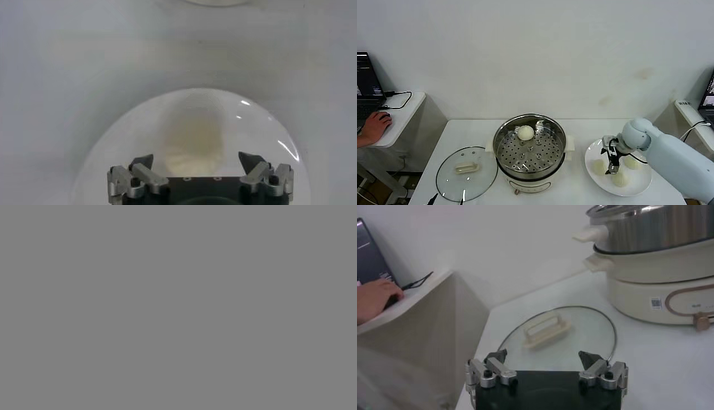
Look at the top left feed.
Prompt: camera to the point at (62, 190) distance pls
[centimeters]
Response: Maybe 25.6 centimeters.

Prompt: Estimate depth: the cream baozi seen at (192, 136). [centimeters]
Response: Maybe 27.2 centimeters.

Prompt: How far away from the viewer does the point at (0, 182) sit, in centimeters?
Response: That's 24.7 centimeters.

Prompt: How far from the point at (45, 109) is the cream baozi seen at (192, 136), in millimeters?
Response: I'd say 184 millimeters.

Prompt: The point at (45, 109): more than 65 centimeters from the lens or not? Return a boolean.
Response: False

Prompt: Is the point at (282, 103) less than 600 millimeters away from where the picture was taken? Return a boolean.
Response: True

